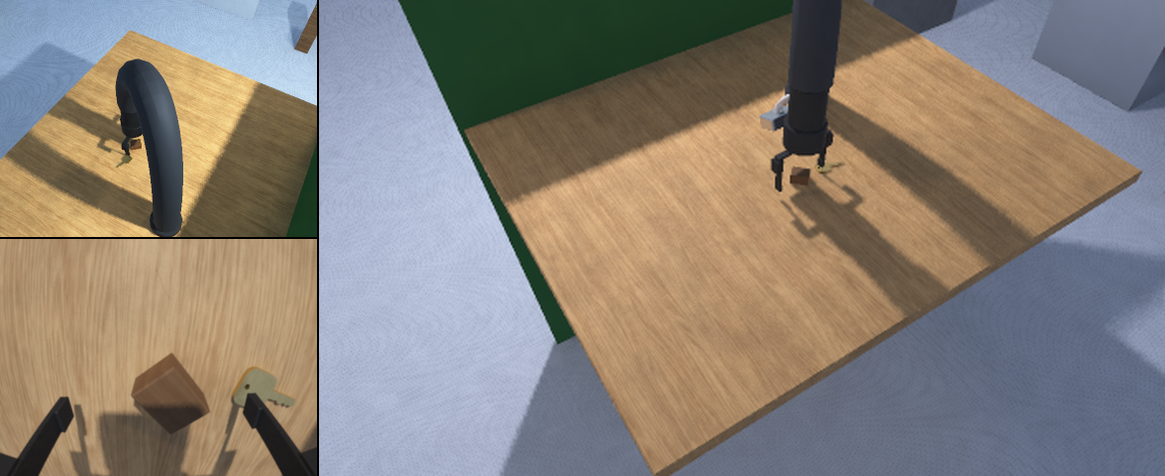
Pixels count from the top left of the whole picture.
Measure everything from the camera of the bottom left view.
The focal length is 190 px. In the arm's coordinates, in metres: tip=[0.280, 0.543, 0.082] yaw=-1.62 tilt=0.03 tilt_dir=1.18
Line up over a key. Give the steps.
Key: pixel (259, 386)
Going straight down, the gripper lands at: (158, 394)
Offset right in the image ≈ 0.064 m
Offset up in the image ≈ 0.005 m
Image right, in the arm's axes = (cos(yaw), sin(yaw)) = (cos(-1.62), sin(-1.62)) = (-0.049, -0.999)
Image up, in the arm's axes = (-sin(yaw), cos(yaw)) = (0.999, -0.049)
Move = offset right × image right + offset up × image up = 0.064 × (-0.049, -0.999) + 0.005 × (0.999, -0.049) = (0.002, -0.064) m
Target = tip + move = (0.280, 0.543) + (0.002, -0.064) = (0.282, 0.479) m
Distance to move = √(0.002² + (-0.064)²) = 0.064 m
Lined up before the move (within 0.02 m)? 0.064 ≥ 0.02, so no
